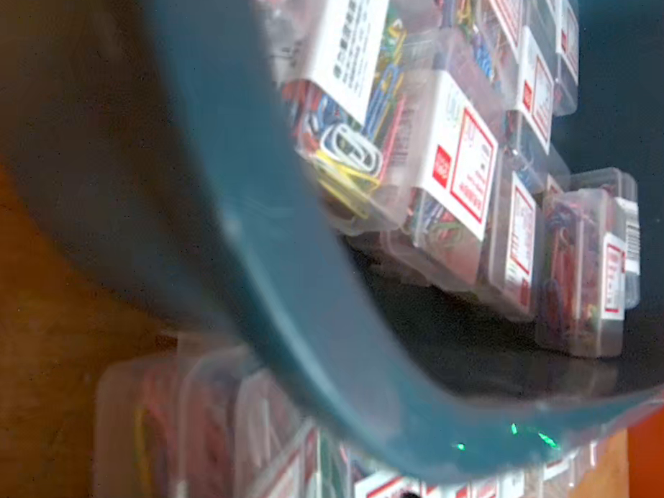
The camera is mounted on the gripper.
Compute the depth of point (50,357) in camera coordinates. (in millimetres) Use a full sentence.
The depth of point (50,357) is 81 mm.
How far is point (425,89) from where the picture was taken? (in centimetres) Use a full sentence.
Seen from the camera, point (425,89) lies at a depth of 14.3 cm.
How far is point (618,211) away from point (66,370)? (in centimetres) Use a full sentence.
The Euclidean distance from point (618,211) to point (66,370) measures 24.7 cm.
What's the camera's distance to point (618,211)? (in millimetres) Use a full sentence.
Point (618,211) appears at a camera distance of 249 mm.
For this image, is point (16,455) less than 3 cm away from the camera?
no
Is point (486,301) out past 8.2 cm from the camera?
yes
